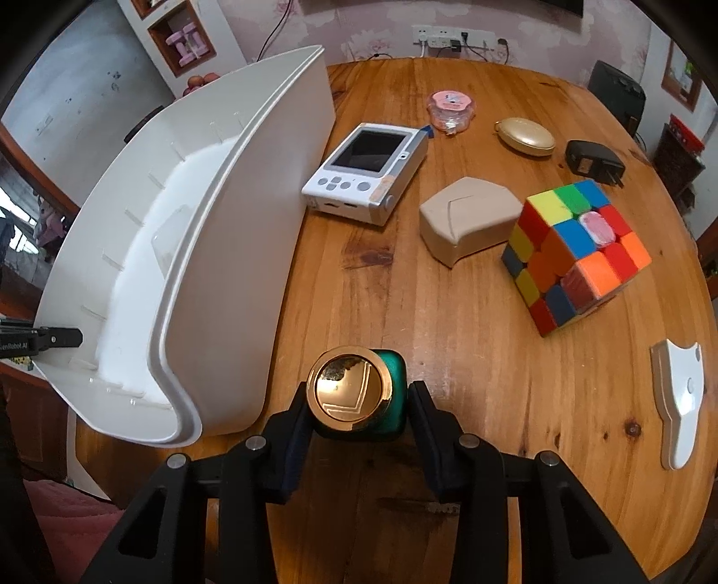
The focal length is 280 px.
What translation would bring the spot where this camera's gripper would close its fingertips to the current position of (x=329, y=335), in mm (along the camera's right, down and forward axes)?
(-20, -27, 23)

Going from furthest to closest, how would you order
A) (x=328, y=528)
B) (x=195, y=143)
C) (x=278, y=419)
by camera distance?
(x=195, y=143) > (x=328, y=528) > (x=278, y=419)

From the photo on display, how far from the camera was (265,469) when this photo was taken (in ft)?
0.223

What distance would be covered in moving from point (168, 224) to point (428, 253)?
0.252 metres

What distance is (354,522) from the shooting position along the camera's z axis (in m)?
0.113

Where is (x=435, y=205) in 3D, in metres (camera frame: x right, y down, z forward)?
(0.040, -0.063, 0.142)

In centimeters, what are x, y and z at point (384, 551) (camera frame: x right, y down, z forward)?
(1.1, 12.0, 10.4)

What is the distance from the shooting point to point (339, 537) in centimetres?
11.1

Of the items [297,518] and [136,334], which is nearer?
[297,518]

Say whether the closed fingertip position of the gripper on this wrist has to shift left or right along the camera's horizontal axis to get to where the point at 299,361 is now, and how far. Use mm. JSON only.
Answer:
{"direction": "left", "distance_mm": 36}

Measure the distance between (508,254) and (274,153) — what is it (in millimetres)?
140

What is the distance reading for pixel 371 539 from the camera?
10.8 cm

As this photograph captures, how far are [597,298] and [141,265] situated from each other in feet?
1.145

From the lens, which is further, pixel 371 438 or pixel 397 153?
pixel 397 153

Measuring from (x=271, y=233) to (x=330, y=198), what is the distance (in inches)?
1.84

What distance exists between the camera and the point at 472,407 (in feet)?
0.412

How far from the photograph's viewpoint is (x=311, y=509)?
119mm

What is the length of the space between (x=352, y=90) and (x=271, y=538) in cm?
44.8

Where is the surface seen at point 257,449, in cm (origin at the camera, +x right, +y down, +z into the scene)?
(-3.1, 3.9, 7.2)

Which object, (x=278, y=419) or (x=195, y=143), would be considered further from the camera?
(x=195, y=143)

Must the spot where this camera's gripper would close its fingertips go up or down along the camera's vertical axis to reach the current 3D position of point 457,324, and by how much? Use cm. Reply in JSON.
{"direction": "up", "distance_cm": 3.3}

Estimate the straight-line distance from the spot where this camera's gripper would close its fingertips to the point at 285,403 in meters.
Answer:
0.047

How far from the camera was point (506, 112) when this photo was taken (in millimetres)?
209

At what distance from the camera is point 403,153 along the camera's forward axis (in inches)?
6.42

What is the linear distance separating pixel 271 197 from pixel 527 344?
15.7 cm

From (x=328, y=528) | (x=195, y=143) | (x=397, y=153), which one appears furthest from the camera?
(x=195, y=143)

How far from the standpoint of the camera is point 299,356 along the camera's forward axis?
0.496 ft
